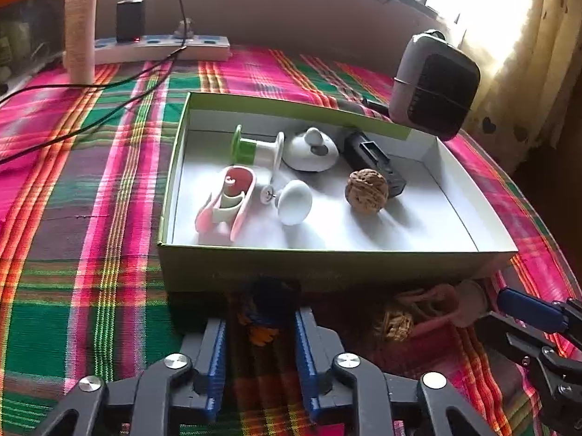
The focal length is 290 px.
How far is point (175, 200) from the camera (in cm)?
15.5
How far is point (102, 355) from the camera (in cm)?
10.3
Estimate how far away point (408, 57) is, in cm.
26.1
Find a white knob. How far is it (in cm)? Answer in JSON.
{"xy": [295, 201], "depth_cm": 15.5}
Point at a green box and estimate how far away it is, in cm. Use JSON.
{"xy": [335, 266], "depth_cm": 12.3}
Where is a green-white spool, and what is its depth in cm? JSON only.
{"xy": [258, 147], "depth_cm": 17.2}
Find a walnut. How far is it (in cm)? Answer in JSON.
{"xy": [368, 191], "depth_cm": 17.1}
